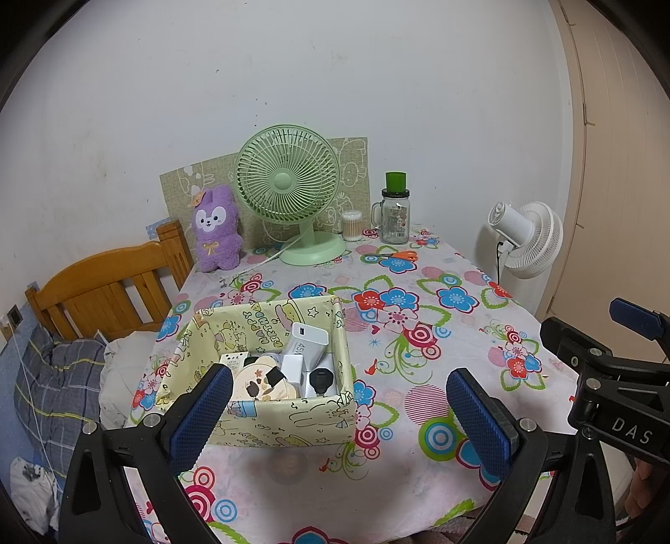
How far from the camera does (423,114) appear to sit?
604 millimetres

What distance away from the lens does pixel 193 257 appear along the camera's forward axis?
27.29 inches

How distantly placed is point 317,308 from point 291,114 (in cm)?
55.0

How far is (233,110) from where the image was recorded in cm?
50.9

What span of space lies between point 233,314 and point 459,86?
89.7 cm

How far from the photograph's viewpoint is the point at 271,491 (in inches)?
8.05

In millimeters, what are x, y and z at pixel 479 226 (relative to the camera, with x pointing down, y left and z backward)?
(-253, -543, -856)

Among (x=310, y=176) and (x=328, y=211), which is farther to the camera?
(x=328, y=211)

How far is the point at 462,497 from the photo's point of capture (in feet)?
0.57

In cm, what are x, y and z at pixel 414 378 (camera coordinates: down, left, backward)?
(11.3, -10.2, -31.9)

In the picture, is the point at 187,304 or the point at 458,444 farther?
the point at 187,304

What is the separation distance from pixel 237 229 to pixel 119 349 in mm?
484

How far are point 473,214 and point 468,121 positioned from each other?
34.1 cm

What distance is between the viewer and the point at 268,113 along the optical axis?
0.54 meters

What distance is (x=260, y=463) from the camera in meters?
0.23

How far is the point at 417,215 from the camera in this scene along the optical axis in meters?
0.79

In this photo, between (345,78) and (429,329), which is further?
(345,78)

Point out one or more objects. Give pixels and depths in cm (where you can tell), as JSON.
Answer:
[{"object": "yellow cartoon-print fabric box", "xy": [289, 423], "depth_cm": 20.7}, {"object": "white charger block", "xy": [308, 341], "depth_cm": 30.1}, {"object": "black-and-white adapter", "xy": [320, 381], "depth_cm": 31.5}, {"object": "round cream disc", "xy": [262, 381], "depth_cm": 26.7}, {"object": "smaller white plug", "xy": [292, 368], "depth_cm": 29.1}, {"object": "wooden headboard", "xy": [105, 289]}]
